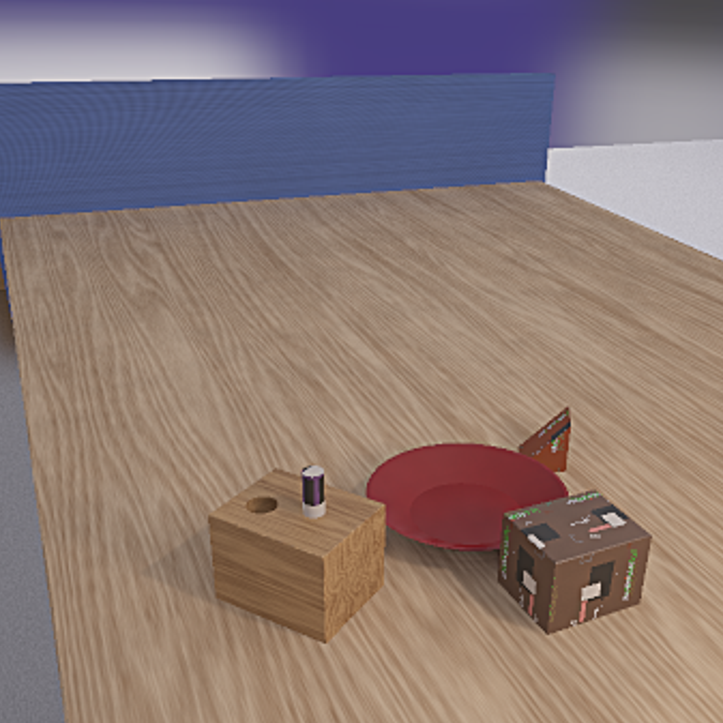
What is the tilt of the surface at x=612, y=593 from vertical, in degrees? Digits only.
0

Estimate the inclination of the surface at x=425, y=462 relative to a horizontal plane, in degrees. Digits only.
33

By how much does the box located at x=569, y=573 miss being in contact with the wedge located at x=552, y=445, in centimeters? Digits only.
12.3

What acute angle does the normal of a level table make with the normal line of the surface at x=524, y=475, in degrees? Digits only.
33

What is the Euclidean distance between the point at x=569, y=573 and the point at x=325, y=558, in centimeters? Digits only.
15.5

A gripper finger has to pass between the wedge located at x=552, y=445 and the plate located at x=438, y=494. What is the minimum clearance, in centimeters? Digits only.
2.1

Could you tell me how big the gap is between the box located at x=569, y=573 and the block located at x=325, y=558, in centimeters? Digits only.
8.0

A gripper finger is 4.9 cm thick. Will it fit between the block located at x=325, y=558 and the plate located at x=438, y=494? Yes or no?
No.

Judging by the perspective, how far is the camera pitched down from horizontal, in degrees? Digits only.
23

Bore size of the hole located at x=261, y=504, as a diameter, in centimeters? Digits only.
2.1

